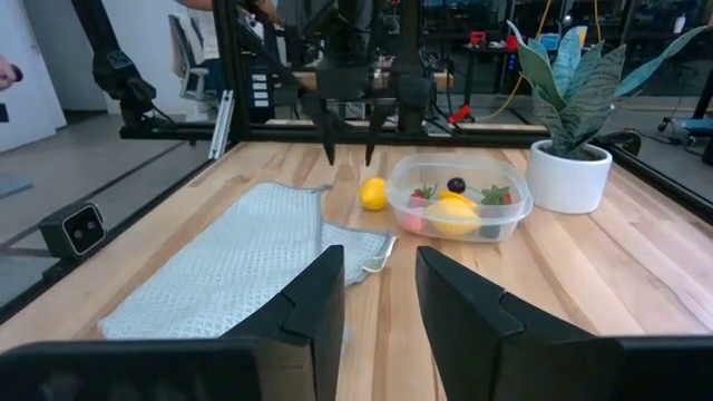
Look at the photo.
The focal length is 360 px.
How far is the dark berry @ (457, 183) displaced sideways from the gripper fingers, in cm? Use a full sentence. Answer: The lateral move that lines the hand up with the dark berry @ (457, 183) is 13.0 cm right.
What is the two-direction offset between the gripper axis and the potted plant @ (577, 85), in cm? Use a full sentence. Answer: Aligning the claw with the potted plant @ (577, 85) in the gripper frame takes 24.4 cm right and 3.3 cm up.
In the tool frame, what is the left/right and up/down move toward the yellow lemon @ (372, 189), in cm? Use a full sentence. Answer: Aligning the claw with the yellow lemon @ (372, 189) in the gripper's own frame takes 1.1 cm right and 9.7 cm down.
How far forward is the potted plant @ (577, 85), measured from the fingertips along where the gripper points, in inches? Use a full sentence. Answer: In the gripper's forward direction, the gap from the tips to the potted plant @ (577, 85) measures 13.3 in.
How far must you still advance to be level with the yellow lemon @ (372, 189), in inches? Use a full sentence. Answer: Along where the gripper points, the separation between its tips and the yellow lemon @ (372, 189) is 13.6 in.
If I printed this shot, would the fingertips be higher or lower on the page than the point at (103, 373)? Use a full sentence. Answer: The fingertips are higher in the shot.
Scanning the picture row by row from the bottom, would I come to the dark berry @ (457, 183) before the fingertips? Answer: No.
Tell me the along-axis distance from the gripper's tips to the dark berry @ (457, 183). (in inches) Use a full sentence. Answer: The remaining forward travel before the fingers are even with the dark berry @ (457, 183) is 15.1 in.
